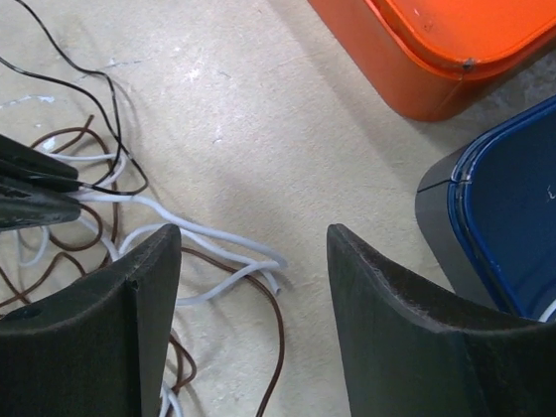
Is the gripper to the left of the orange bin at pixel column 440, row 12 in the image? yep
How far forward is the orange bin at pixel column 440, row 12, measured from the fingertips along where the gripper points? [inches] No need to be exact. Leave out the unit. 3
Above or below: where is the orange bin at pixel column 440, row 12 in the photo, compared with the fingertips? above
